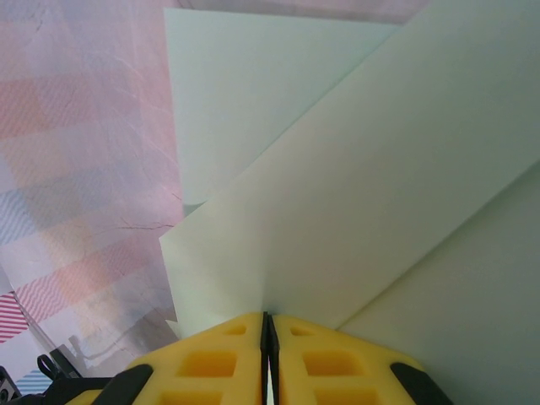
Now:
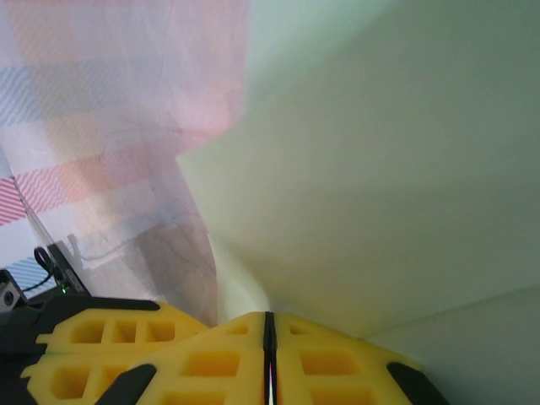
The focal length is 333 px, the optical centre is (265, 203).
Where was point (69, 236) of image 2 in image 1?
[71, 338]
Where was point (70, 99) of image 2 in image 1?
[59, 210]
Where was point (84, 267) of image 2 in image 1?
[88, 366]
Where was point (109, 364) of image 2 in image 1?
out of view
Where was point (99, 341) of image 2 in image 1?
out of view
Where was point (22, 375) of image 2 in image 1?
out of view
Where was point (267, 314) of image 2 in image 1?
on the gripper
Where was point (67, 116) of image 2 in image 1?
[58, 224]
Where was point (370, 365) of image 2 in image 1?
on the gripper
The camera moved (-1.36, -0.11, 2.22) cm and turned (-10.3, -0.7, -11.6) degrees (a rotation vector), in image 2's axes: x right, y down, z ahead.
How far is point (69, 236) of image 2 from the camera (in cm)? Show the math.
In image 1: (71, 338)
Lens distortion: small
Corrected for the turn = (71, 338) rotated by (10.3, 0.7, 11.6) degrees = (69, 234)
Parallax in y = 234 - 236 = -2 px, too small to triangulate
Estimated depth ≈ 33.9 cm
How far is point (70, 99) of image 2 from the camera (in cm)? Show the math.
In image 1: (59, 210)
Lens distortion: small
Corrected for the turn = (59, 210) rotated by (10.3, 0.7, 11.6) degrees = (69, 108)
Parallax in y = 108 - 99 = 9 px, too small to triangulate
Estimated depth ≈ 16.3 cm
